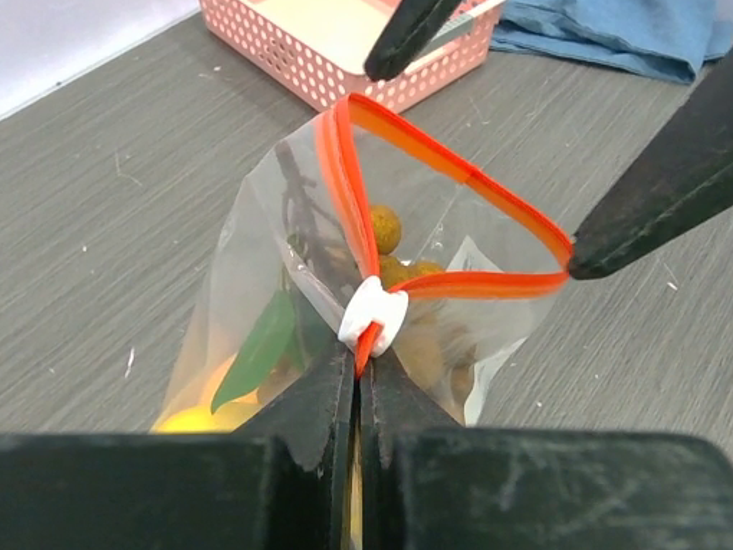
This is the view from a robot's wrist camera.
### Which has more distance from the camera: the point at (141, 405) or the point at (222, 135)?
the point at (222, 135)

### please estimate depth for the point at (134, 369)
approx. 405 millimeters

### Of the two, the point at (52, 105) and the point at (204, 20), which one is farther back?
the point at (204, 20)

### What's the distance to the point at (63, 276) from the camera position?
approx. 454 millimeters

### distance camera the point at (339, 385)
approx. 103 millimeters

### How far is the point at (134, 369) located from the point at (52, 105)?
approx. 342 millimeters

